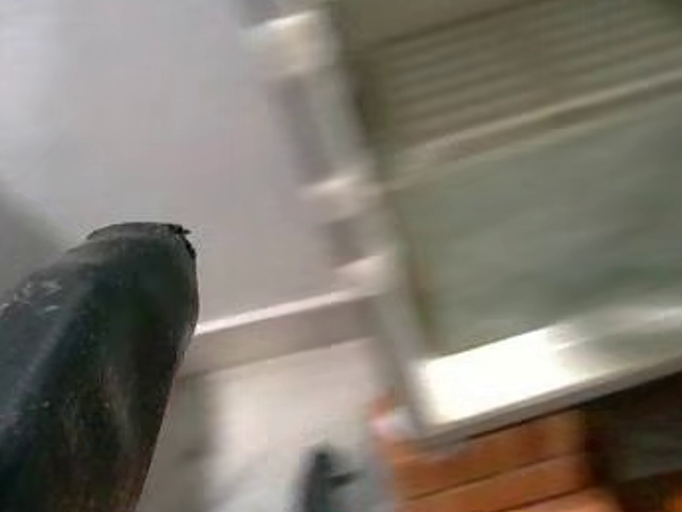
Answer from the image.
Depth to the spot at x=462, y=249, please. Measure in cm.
79.1

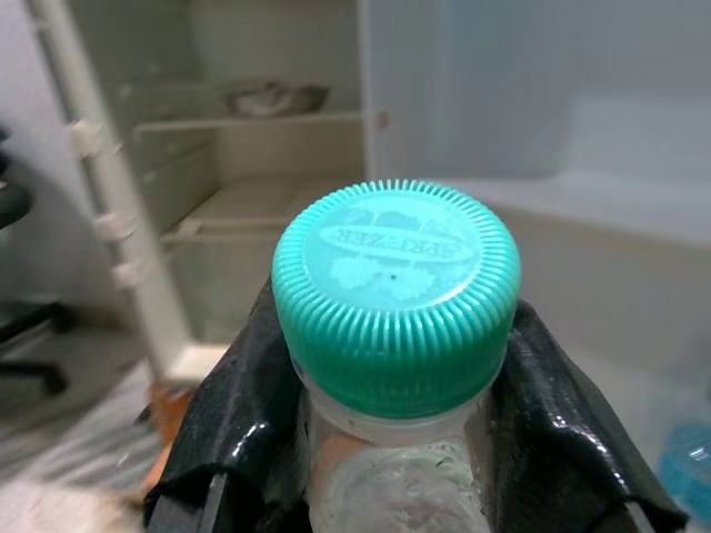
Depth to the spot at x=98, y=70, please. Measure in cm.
60.4

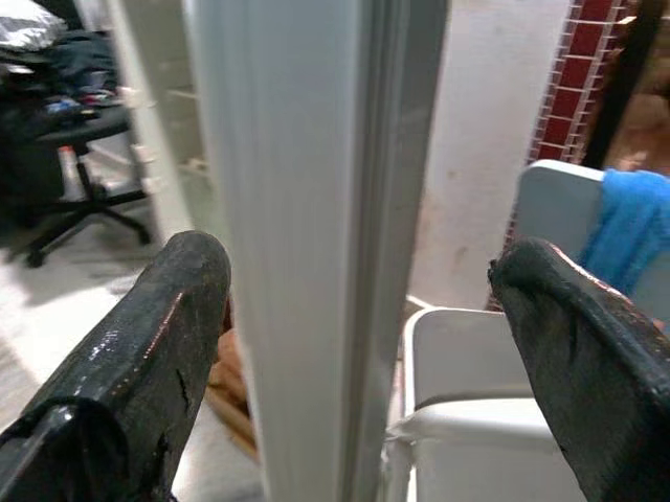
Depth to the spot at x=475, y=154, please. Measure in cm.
89.4

